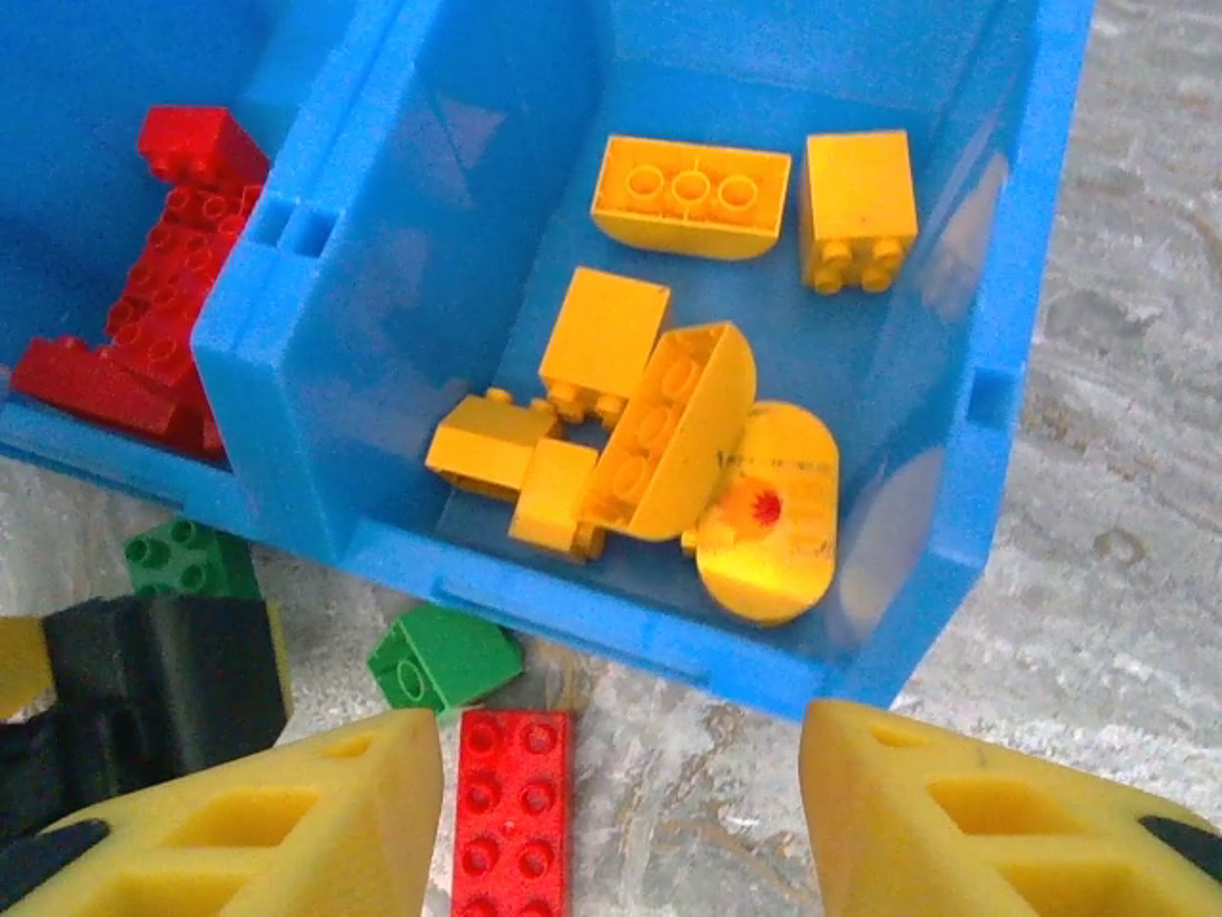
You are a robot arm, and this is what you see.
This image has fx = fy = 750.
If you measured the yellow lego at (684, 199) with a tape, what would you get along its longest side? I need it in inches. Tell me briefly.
Probably 2.5 inches.
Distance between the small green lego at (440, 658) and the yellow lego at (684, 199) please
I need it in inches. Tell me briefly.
They're about 6.5 inches apart.
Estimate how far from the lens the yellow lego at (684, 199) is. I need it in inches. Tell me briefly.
It's 9.7 inches away.
